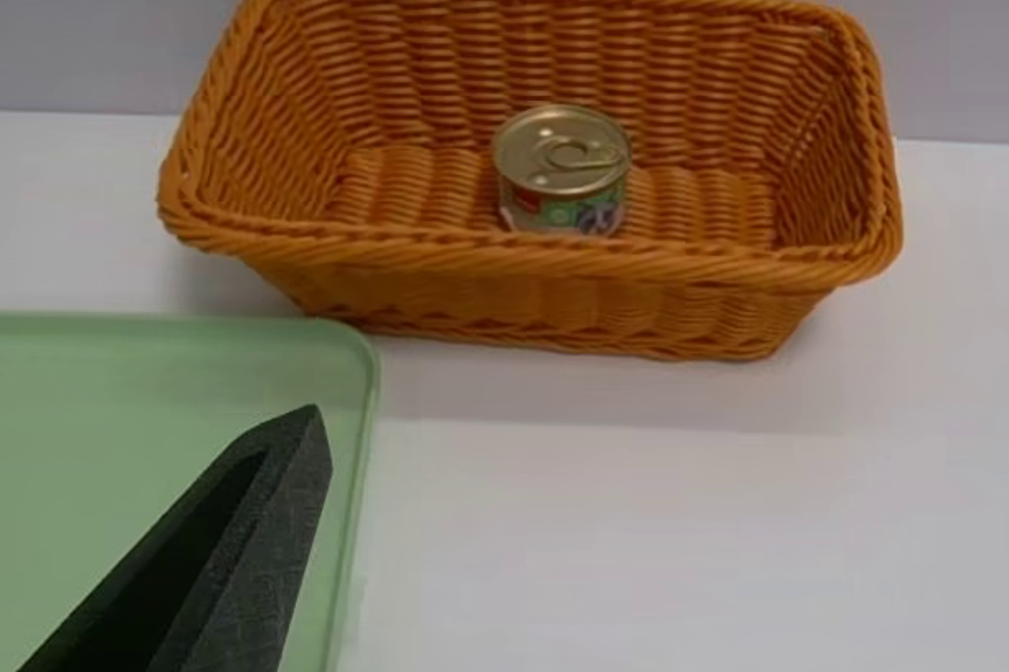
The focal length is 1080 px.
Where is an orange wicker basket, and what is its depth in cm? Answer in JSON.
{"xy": [372, 71], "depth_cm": 54.0}
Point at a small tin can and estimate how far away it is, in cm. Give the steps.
Pixel: (562, 151)
Edge pixels: (497, 170), (628, 170)
Apparent span = 628 − 497 = 131 px
Real span ≈ 6.0 cm
Distance = focal length × real span ÷ apparent span = 1080 × 6.0 ÷ 131 = 49.5 cm
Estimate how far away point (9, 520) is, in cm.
42.1
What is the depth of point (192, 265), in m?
0.517
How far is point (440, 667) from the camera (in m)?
0.396
